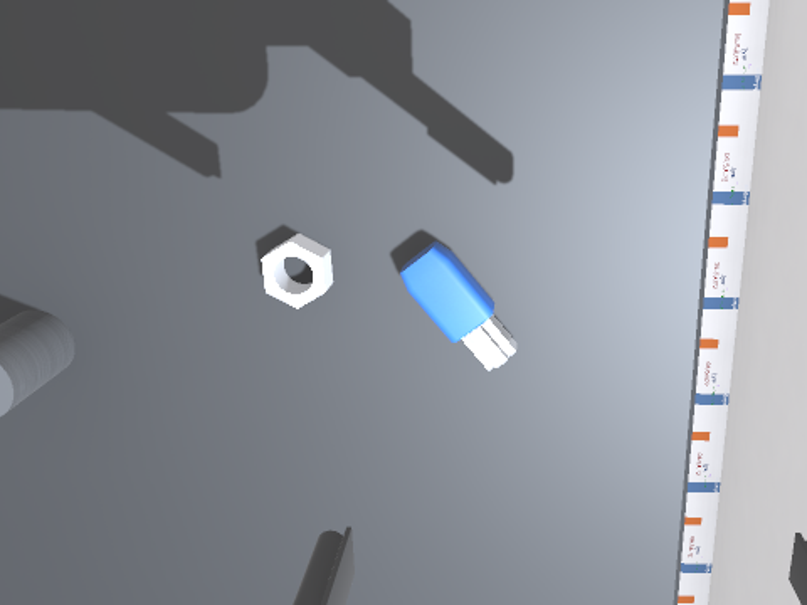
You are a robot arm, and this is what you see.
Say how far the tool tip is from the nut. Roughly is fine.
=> 16 centimeters.
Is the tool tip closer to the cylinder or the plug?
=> The plug.
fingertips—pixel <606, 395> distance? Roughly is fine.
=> 14 centimeters.
